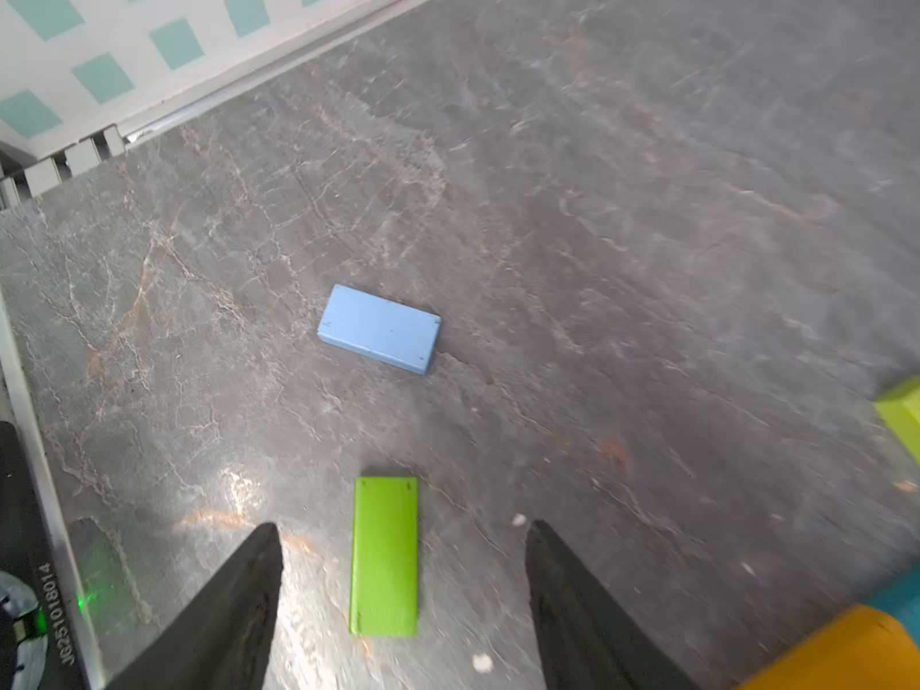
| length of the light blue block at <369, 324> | 0.060 meters |
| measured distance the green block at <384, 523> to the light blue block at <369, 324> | 0.090 meters |
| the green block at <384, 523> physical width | 0.029 meters |
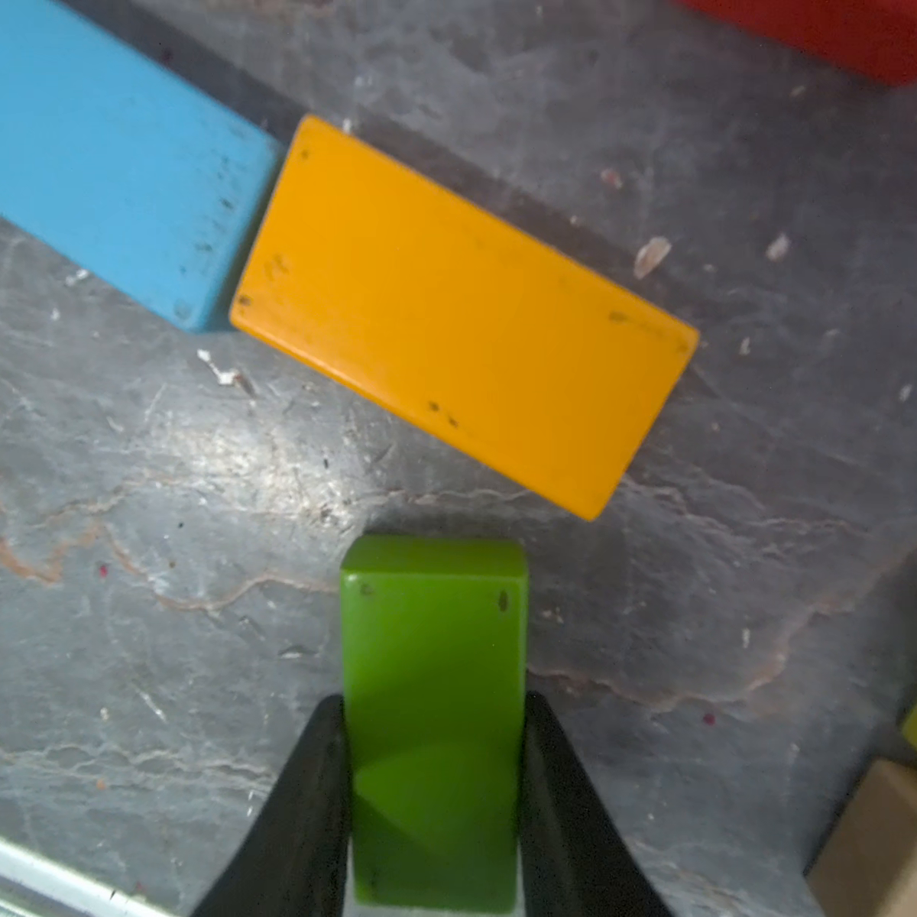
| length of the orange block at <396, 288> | 0.060 meters |
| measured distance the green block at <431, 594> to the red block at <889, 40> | 0.093 meters |
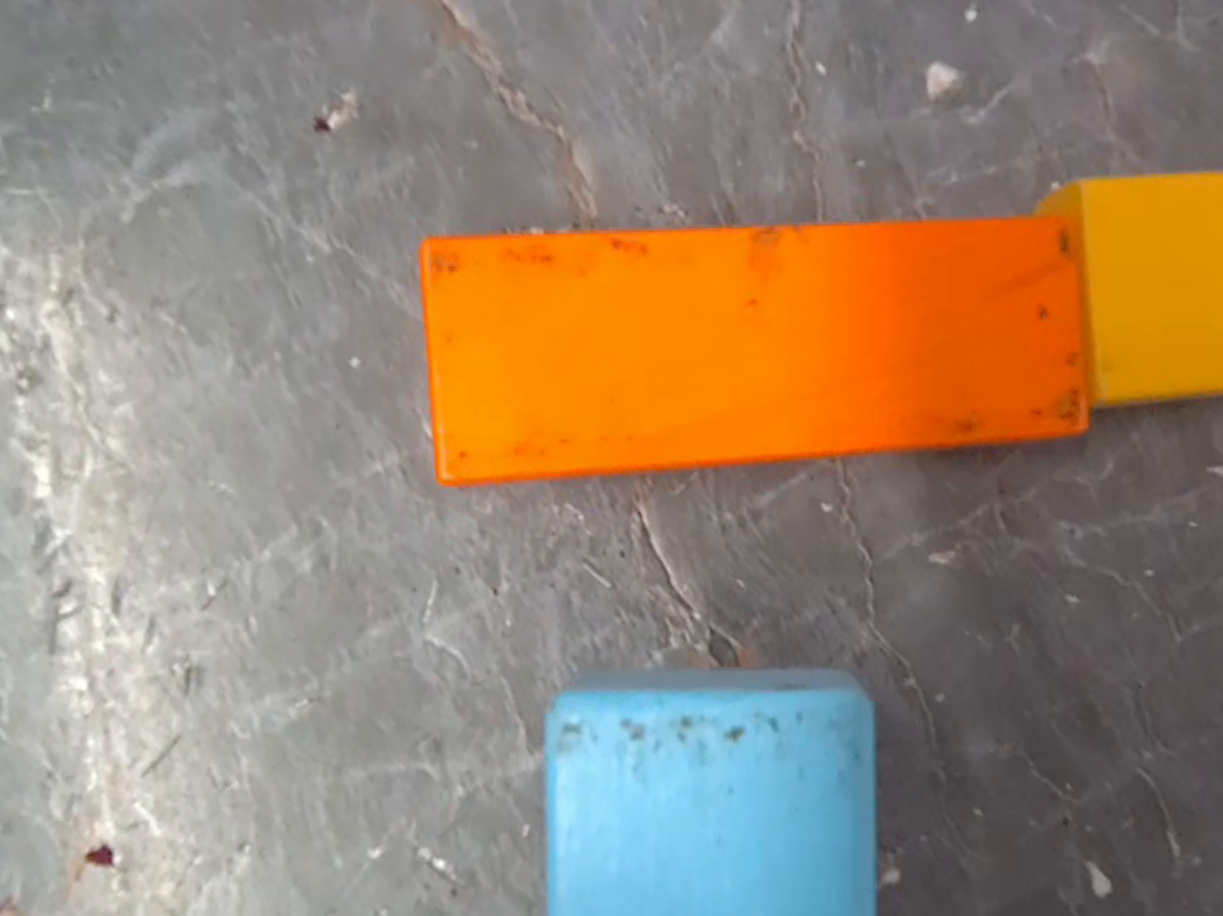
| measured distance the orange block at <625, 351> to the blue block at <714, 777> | 0.062 meters |
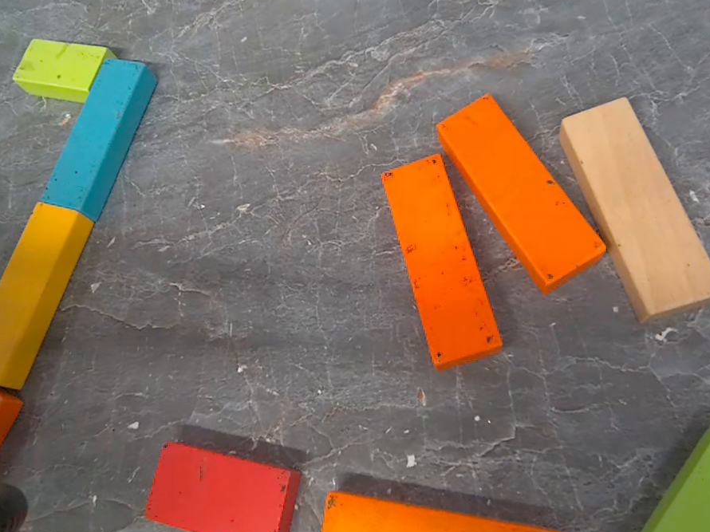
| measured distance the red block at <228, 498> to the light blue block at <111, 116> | 0.210 meters |
